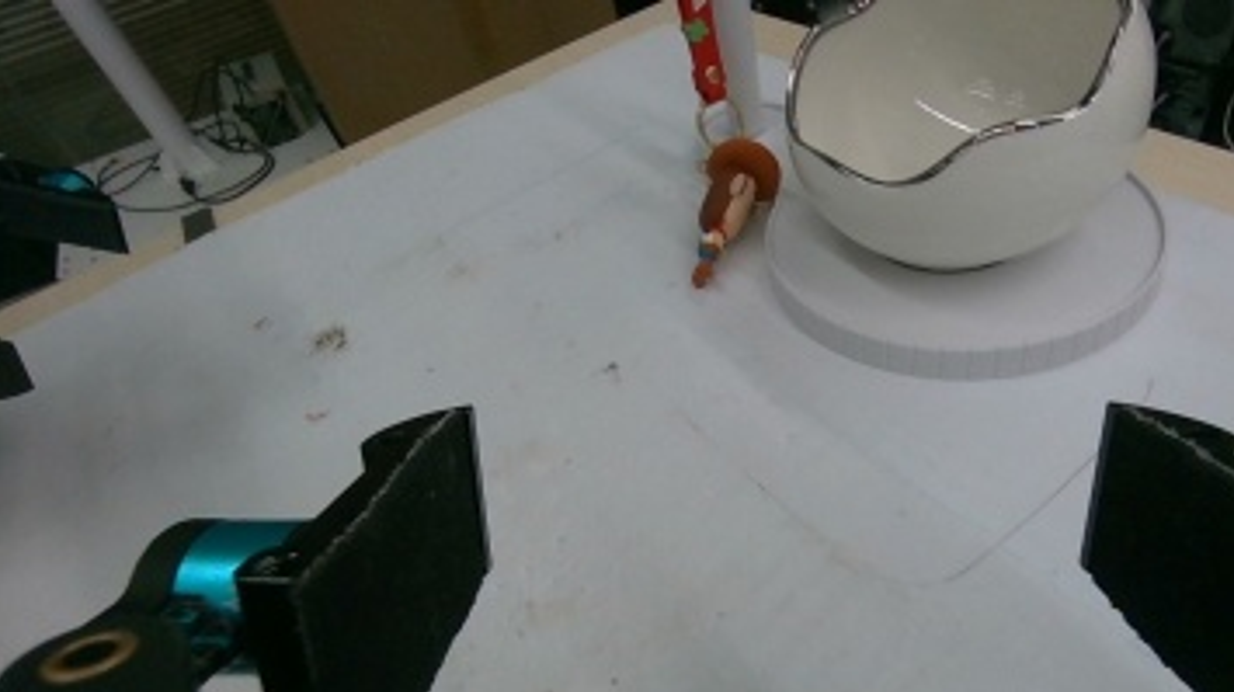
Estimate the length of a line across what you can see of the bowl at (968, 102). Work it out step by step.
Physical size ≈ 12.7 cm
Opposite edges: (790, 135), (1141, 135)
Apparent size = 1141 - 790 = 351 px
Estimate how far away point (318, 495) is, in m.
0.305
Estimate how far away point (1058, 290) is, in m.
0.291
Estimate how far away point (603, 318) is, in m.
0.350
